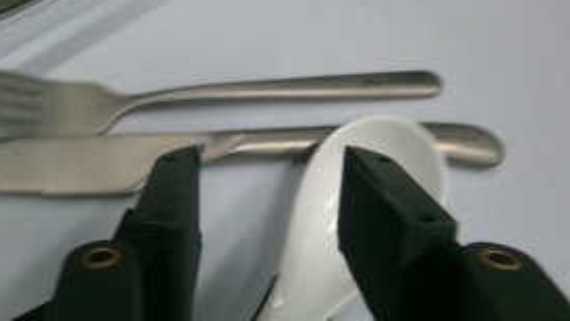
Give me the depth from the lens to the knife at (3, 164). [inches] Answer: That's 5.0 inches.
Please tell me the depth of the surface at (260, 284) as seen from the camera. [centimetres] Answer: Its depth is about 13.6 centimetres.
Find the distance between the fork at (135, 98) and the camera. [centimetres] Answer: That's 15.5 centimetres.
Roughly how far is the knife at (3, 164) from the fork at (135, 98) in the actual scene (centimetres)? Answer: About 4.9 centimetres.
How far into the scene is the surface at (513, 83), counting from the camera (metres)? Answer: Somewhere near 0.215 metres.
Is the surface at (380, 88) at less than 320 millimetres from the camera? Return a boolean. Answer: True
